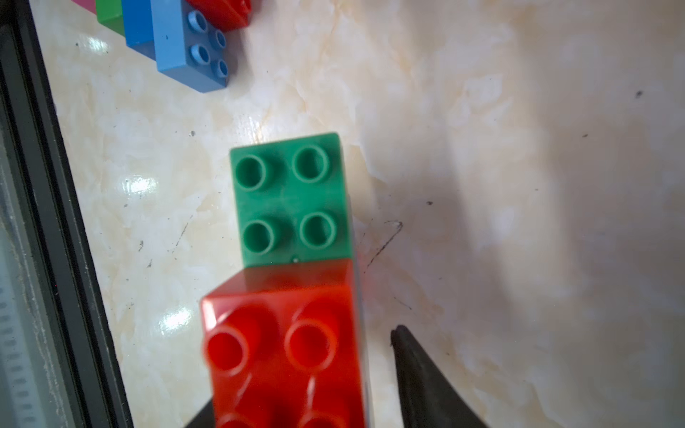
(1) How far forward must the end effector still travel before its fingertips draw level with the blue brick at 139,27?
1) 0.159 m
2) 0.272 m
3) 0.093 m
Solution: 3) 0.093 m
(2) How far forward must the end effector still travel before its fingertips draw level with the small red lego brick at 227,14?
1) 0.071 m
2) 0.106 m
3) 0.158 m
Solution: 2) 0.106 m
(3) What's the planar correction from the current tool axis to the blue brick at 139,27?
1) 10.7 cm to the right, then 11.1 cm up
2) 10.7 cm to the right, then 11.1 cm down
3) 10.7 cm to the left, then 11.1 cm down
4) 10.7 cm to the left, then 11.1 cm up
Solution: 4) 10.7 cm to the left, then 11.1 cm up
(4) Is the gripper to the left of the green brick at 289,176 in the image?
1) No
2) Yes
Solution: 1) No
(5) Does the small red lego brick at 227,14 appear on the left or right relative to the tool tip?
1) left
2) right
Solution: 1) left
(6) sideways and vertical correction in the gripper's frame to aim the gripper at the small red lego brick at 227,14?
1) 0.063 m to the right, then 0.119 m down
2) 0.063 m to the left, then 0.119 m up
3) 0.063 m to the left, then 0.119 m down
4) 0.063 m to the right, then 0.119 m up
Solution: 2) 0.063 m to the left, then 0.119 m up
